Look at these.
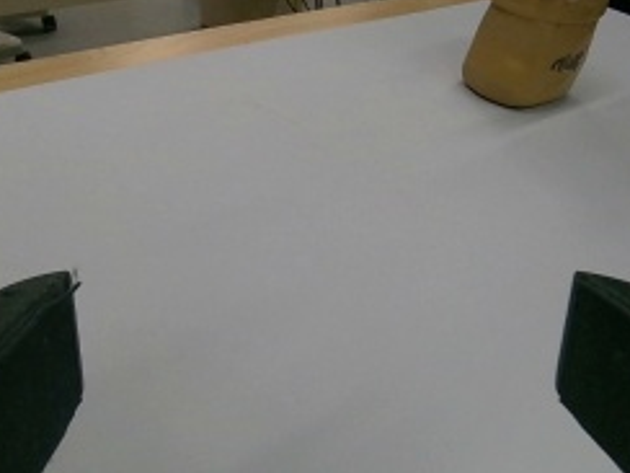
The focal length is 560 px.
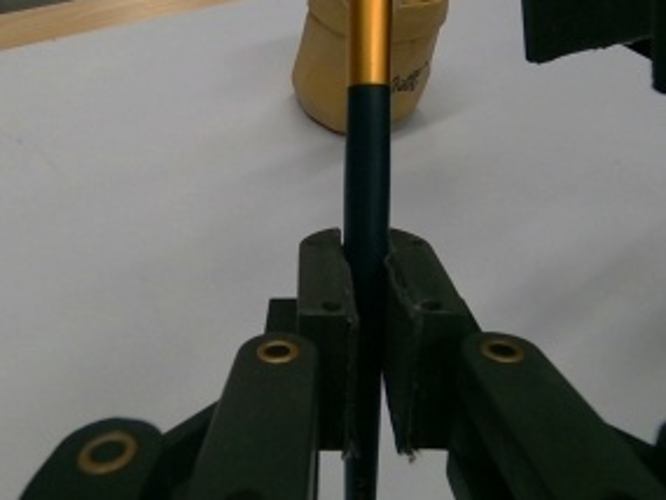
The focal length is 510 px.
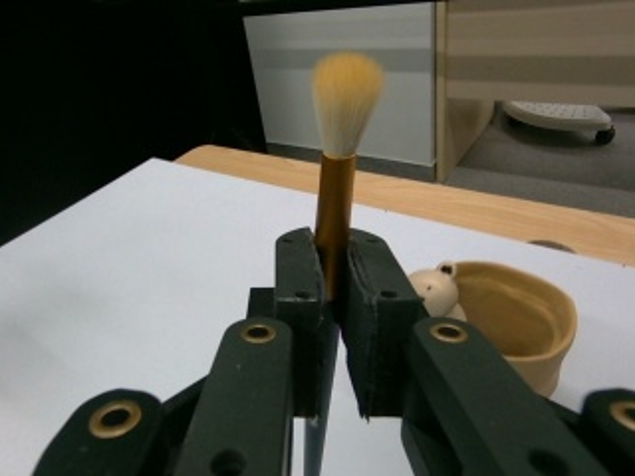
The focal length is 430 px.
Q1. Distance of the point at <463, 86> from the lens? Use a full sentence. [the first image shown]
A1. The scene depth at the point at <463, 86> is 43.7 cm.

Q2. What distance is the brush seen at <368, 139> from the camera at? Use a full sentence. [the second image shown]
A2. The brush seen at <368, 139> has a depth from the camera of 7.9 cm.

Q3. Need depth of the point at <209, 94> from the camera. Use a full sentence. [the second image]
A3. The range from the camera to the point at <209, 94> is 31.7 cm.

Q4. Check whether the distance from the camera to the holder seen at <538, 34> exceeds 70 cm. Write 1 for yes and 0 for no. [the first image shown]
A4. 0

